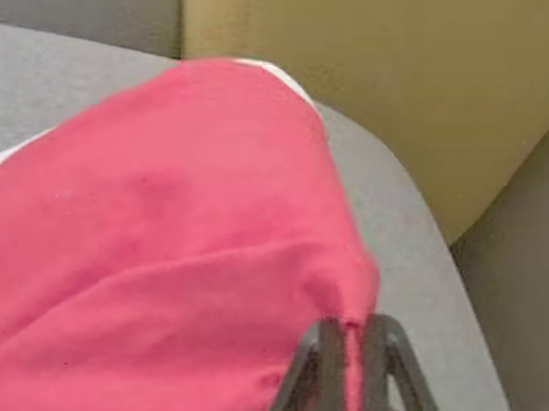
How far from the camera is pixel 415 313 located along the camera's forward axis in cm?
28.3

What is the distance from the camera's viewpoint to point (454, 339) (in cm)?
28.0

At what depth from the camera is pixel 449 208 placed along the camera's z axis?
1.851 ft

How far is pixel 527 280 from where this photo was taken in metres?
0.587

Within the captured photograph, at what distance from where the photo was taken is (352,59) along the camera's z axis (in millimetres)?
447

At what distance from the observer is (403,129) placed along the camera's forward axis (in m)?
0.487

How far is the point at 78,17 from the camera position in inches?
18.04

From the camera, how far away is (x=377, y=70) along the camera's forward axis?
452 millimetres
